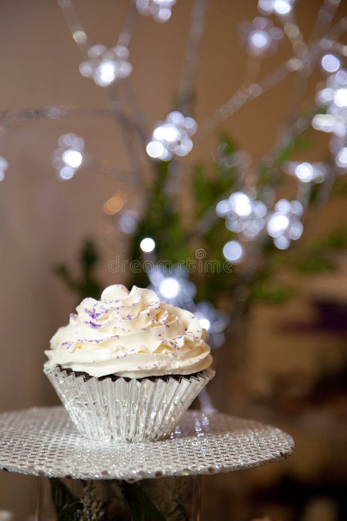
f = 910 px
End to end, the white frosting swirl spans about 6 centimetres.
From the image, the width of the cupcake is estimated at 7 centimetres.
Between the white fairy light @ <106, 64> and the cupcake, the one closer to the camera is the cupcake.
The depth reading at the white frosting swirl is 38 centimetres.
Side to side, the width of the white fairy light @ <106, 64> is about 3 centimetres.
